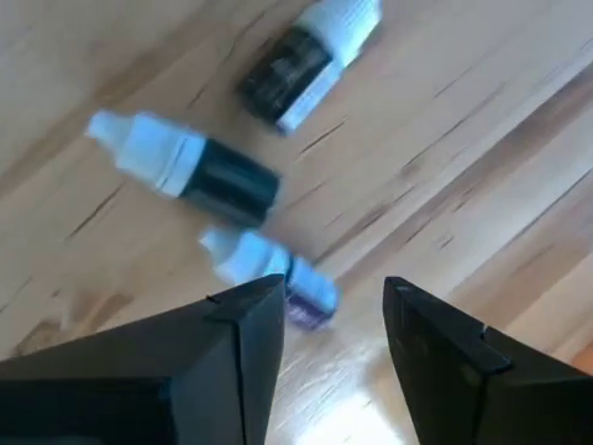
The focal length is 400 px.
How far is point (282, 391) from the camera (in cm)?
15.5
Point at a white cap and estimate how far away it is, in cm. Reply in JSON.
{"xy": [341, 20], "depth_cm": 9.9}
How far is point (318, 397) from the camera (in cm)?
16.3
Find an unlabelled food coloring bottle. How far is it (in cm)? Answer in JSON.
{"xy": [248, 257], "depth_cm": 11.5}
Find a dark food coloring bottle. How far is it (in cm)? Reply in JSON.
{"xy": [179, 161], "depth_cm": 9.7}
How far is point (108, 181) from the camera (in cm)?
10.7
